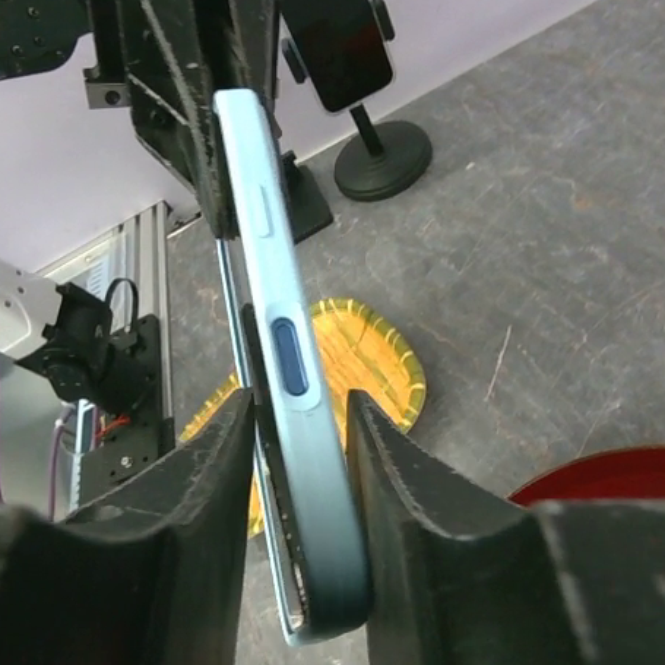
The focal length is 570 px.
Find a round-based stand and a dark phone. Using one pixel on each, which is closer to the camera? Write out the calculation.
Round-based stand: pixel (374, 170), depth ≈ 62.2 cm
Dark phone: pixel (329, 15), depth ≈ 46.7 cm
Depths: 46.7 < 62.2
Closer to the camera: dark phone
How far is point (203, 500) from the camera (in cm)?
8.0
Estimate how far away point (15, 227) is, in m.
0.804
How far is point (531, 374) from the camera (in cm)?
44.0
